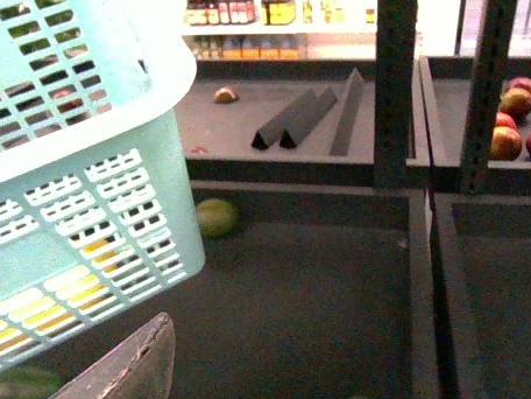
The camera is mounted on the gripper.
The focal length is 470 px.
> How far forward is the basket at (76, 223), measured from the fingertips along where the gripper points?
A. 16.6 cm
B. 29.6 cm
A.
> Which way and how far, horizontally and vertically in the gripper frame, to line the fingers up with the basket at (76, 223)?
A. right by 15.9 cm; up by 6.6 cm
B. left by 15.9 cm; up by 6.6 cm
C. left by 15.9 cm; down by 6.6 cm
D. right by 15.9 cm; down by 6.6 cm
C.
